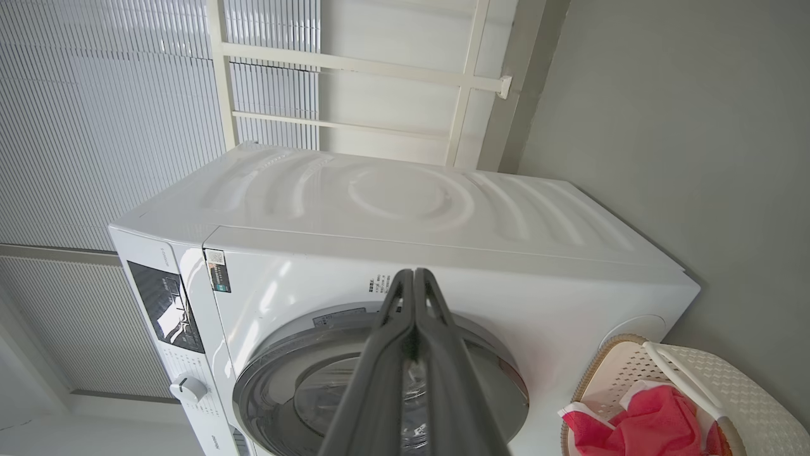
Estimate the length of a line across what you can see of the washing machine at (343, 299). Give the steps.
Physical span: about 83.5 cm
Edges: (137, 299), (691, 299)
Span in pixels = 691 - 137 = 554 px
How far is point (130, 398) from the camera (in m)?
1.828
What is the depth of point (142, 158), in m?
1.281
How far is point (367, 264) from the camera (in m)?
0.416
